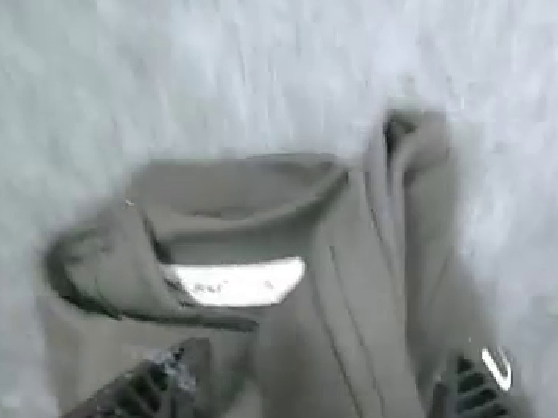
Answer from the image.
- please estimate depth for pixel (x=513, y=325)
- 214mm
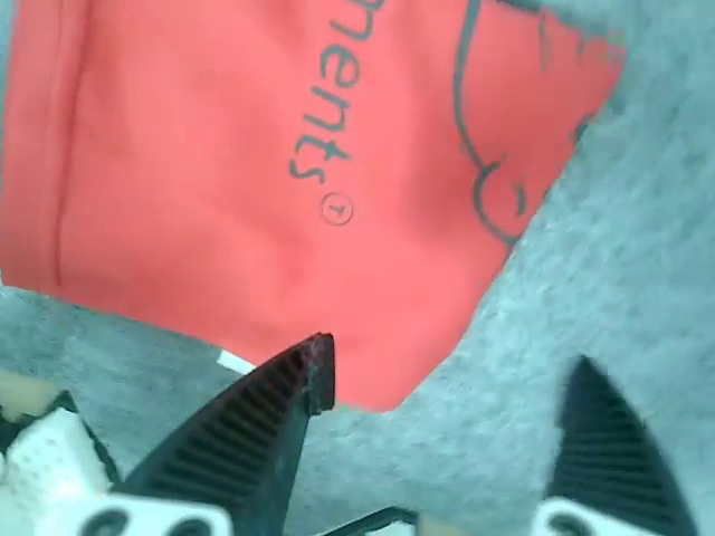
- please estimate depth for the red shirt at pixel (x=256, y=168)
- 186mm
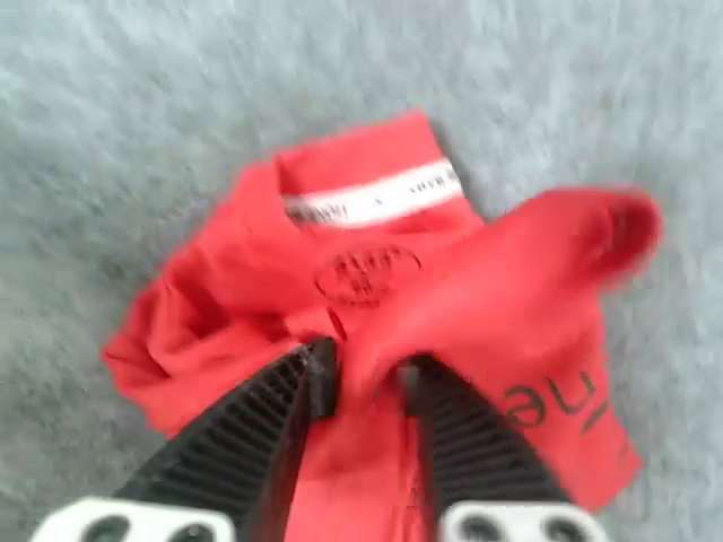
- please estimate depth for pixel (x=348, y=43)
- 163mm
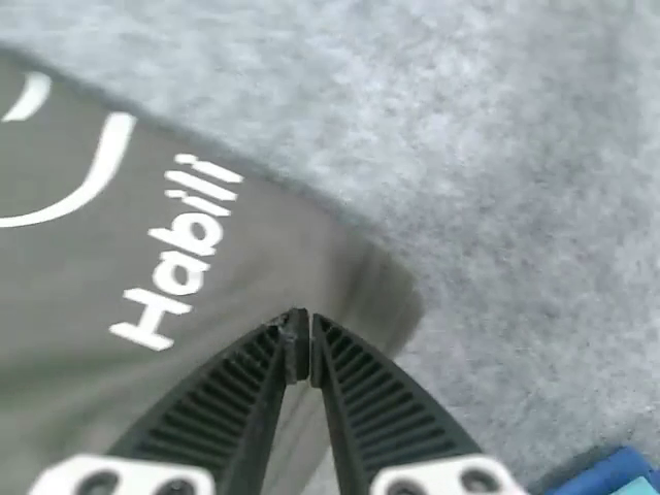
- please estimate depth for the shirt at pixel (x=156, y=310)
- 152mm
